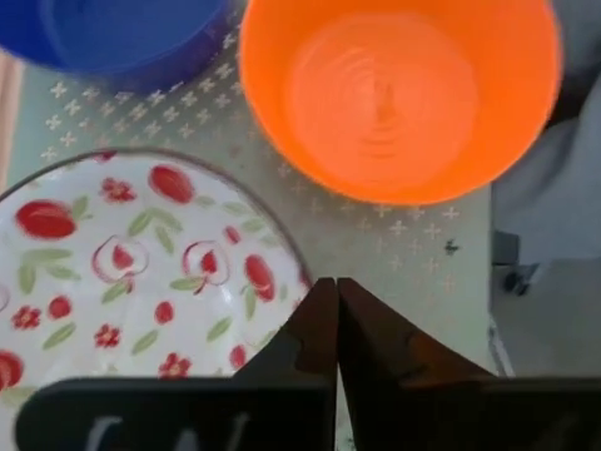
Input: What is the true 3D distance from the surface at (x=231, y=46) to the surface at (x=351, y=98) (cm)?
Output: It comes to 6.7 centimetres.
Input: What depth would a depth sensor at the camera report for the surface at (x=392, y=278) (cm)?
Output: Looks like 19.0 centimetres.
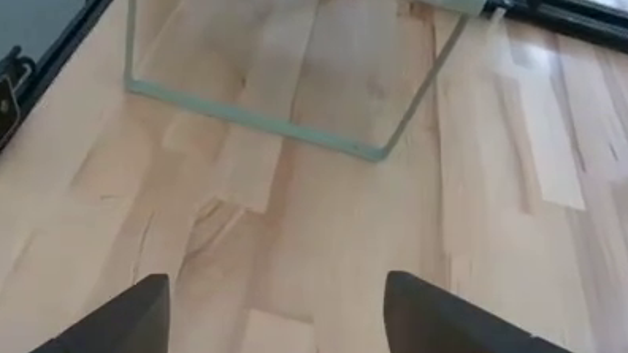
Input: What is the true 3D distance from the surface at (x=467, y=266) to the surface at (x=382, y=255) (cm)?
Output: It comes to 6.8 centimetres.
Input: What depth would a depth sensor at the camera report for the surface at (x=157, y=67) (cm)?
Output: Looks like 45.2 centimetres.
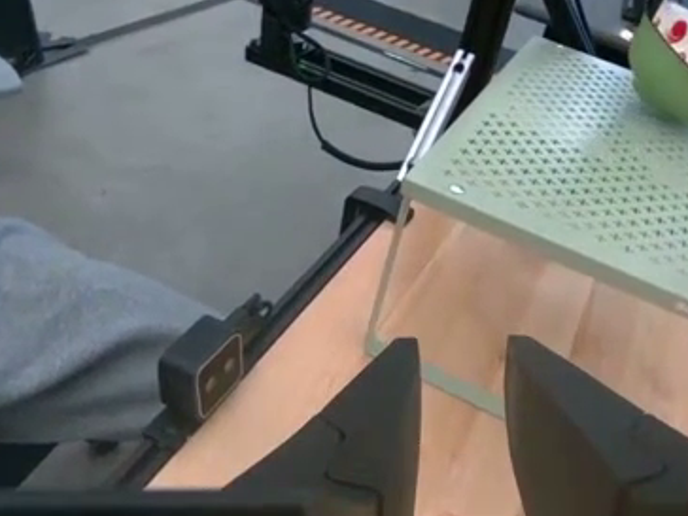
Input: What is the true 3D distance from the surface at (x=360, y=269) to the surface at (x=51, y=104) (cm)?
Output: It comes to 211.5 centimetres.
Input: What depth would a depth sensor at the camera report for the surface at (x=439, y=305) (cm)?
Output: Looks like 50.4 centimetres.
